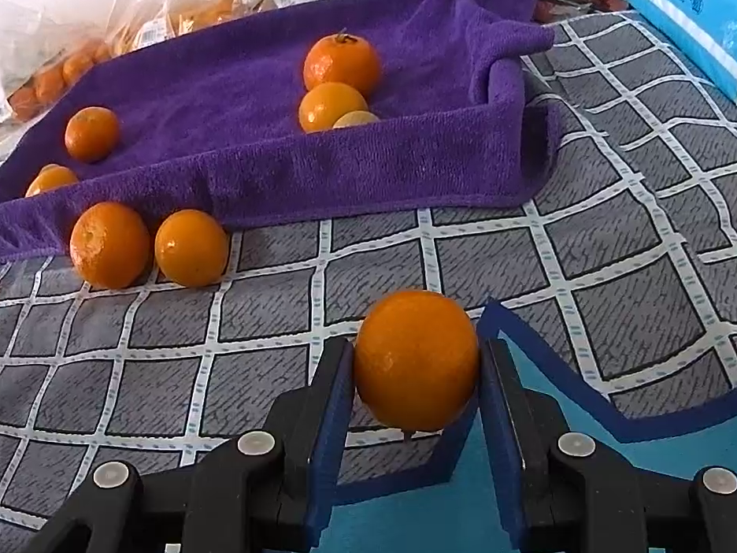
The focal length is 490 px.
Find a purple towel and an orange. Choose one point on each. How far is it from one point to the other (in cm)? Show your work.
Purple towel: pixel (208, 103), depth ≈ 30.6 cm
Orange: pixel (417, 362), depth ≈ 10.3 cm
Gap across the image ≈ 18.5 cm
Depth gap = 30.6 − 10.3 = 20.3 cm
Total distance = √(gap across the image² + depth gap²) = √(18.5² + 20.3²) = 27.5 cm
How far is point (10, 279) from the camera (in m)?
0.208
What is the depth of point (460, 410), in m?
0.108
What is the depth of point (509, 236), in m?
0.180
